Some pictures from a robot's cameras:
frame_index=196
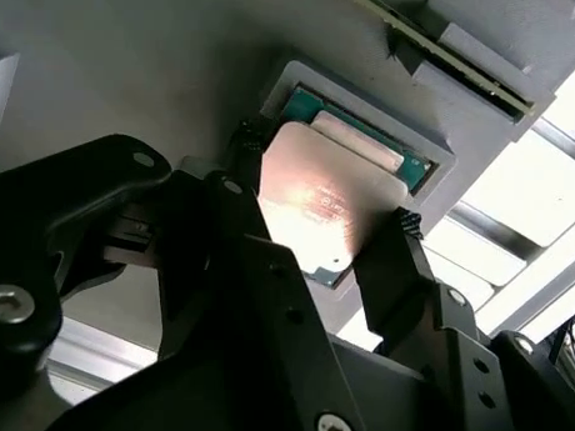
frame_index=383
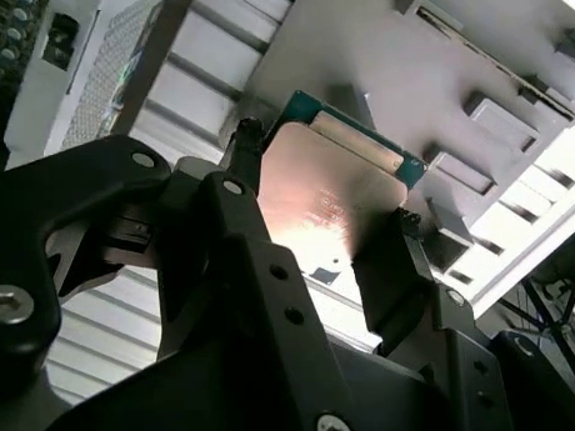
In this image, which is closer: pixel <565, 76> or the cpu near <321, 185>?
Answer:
The cpu near <321, 185>.
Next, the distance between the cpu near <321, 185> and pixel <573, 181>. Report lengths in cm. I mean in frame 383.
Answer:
~34.5 centimetres.
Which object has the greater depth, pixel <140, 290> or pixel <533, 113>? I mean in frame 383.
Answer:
Pixel <140, 290>.
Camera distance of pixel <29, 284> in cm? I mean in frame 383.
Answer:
~6.7 centimetres.
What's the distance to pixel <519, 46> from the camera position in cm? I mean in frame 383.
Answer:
~33.9 centimetres.
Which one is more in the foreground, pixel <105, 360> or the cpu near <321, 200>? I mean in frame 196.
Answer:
The cpu near <321, 200>.
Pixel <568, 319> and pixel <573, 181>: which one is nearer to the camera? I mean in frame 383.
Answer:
Pixel <573, 181>.
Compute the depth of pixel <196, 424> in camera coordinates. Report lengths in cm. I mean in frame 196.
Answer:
~6.3 centimetres.
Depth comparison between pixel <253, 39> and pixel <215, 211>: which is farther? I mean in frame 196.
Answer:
Pixel <253, 39>.
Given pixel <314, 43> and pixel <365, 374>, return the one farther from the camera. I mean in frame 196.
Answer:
Pixel <314, 43>.
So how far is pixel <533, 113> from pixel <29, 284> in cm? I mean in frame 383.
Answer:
~37.6 centimetres.
